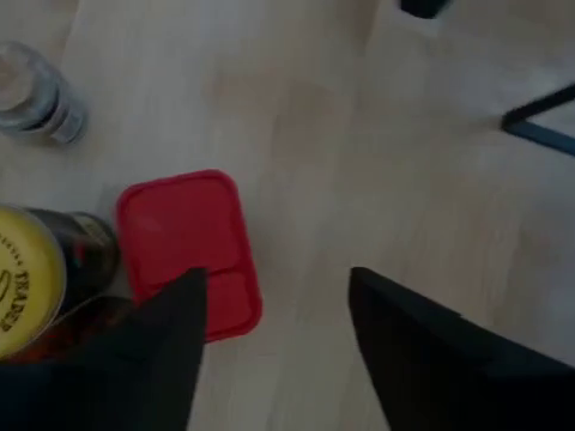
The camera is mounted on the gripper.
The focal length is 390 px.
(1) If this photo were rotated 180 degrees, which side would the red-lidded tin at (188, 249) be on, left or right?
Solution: right
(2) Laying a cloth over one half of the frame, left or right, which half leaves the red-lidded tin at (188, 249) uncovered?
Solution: right
